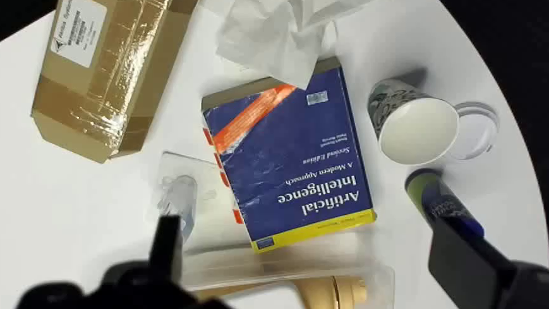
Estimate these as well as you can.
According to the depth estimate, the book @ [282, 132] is 610 millimeters from the camera.
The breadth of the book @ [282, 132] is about 184 millimeters.
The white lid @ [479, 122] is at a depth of 630 millimeters.
